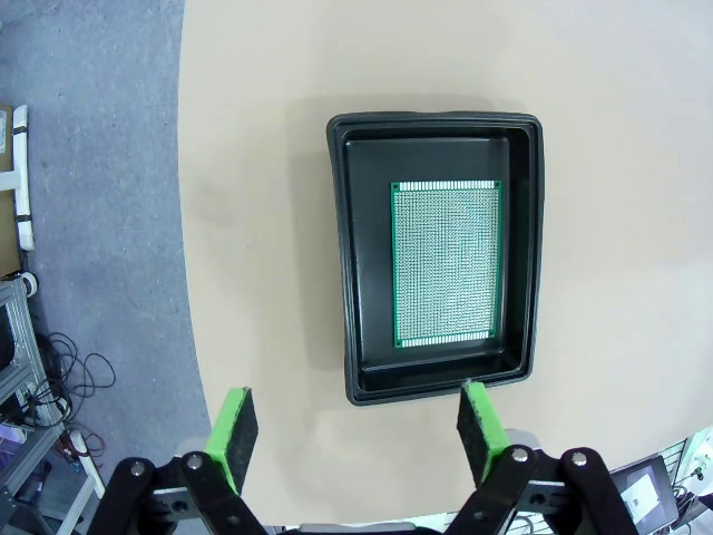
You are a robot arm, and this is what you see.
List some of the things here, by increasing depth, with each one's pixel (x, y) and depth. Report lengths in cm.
- black plastic tray: [369, 152], 25.4 cm
- green perforated circuit board: [446, 235], 27.6 cm
- white tube: [25, 234], 100.0 cm
- black cable: [61, 354], 115.5 cm
- white tube: [77, 439], 122.5 cm

